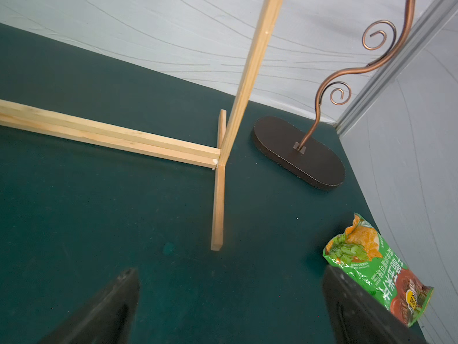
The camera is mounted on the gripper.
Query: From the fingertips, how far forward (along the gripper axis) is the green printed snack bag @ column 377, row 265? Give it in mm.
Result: About 139 mm
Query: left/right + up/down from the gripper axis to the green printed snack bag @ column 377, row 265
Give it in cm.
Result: Right: 22.1 cm, then down: 15.9 cm
